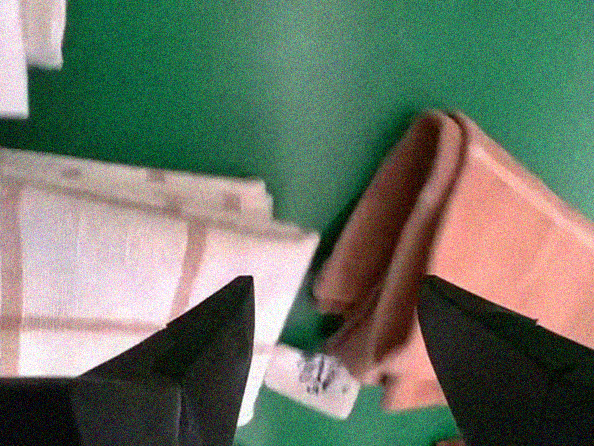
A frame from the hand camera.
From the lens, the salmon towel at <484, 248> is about 7.4in away.
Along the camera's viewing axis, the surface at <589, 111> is 8.8in out.
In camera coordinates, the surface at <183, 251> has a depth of 5.6in.
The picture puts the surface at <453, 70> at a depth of 7.4in.
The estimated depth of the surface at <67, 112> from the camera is 5.8in.
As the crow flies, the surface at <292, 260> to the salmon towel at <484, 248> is 3.8in.
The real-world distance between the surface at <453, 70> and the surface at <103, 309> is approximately 7.2in.
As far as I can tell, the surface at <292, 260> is 6.1in from the camera.
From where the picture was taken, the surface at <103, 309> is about 5.7in away.
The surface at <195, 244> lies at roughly 5.6in from the camera.
